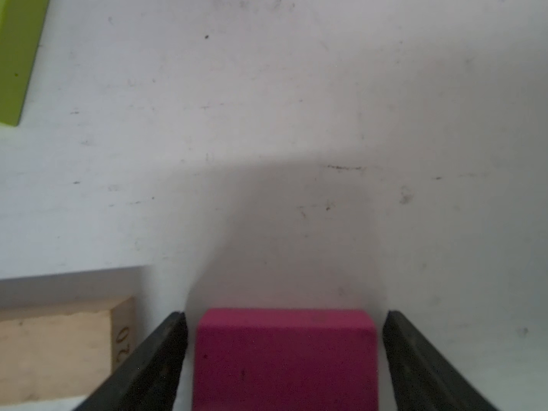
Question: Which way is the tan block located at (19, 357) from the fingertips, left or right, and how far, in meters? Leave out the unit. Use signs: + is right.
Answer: -0.09

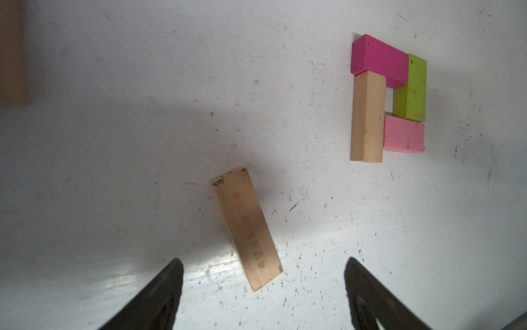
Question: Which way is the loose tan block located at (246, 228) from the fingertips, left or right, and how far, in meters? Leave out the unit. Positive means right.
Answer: -0.01

